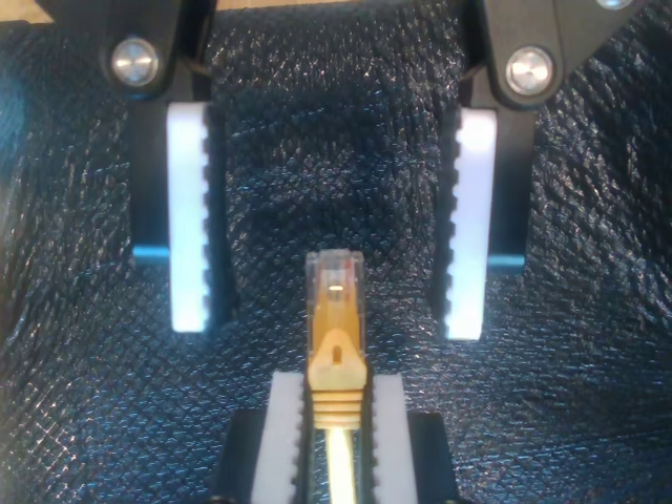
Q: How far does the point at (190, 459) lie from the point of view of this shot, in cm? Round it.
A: 44 cm
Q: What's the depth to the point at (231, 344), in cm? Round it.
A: 45 cm
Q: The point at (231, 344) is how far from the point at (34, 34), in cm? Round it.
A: 28 cm
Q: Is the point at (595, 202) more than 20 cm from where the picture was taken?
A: yes
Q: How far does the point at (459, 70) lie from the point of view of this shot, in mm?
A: 471 mm
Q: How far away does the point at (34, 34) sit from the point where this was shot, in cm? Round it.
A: 48 cm
